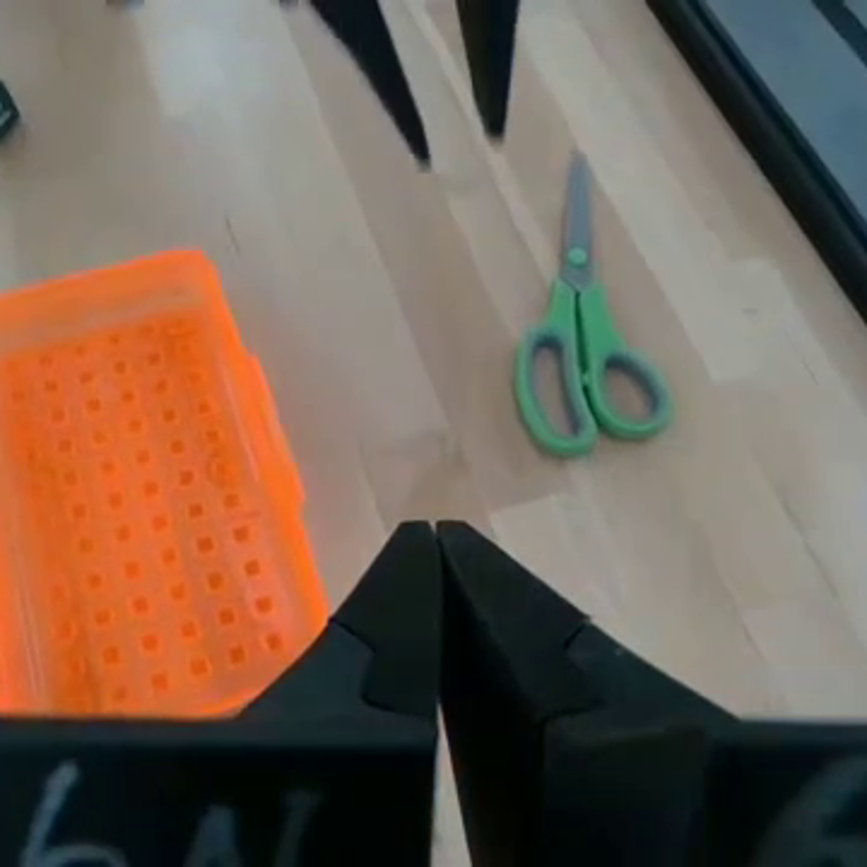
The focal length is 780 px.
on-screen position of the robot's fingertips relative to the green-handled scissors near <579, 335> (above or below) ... below
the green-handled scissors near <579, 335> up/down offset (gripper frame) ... 4.1 centimeters down
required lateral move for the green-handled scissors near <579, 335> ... right
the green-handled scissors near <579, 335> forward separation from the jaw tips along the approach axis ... 31.2 centimeters
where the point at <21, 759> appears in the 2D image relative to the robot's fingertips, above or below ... below
